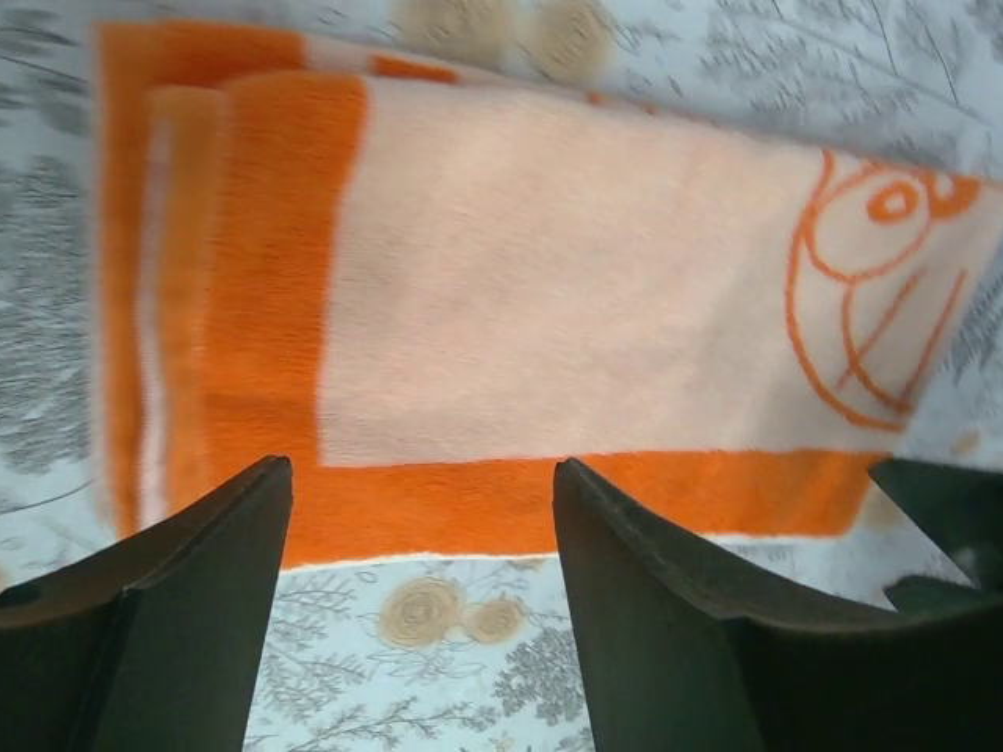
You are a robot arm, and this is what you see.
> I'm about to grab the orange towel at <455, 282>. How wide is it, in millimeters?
169 mm
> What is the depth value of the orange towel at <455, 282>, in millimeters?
222 mm
